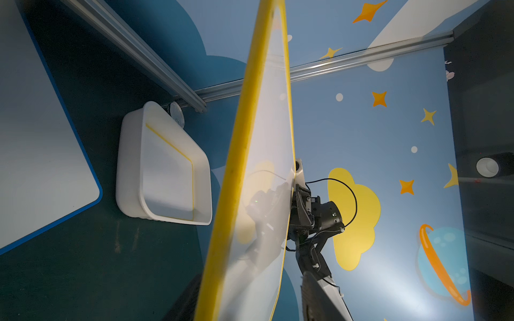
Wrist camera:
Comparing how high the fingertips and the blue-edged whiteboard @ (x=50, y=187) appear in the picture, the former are lower.
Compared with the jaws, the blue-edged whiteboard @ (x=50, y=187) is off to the left.
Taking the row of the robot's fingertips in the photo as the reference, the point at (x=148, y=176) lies above it.
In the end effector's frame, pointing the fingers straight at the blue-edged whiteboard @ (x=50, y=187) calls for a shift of 27.3 cm to the left and 3.8 cm down.
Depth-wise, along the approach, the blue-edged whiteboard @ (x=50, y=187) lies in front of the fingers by 14.4 cm.
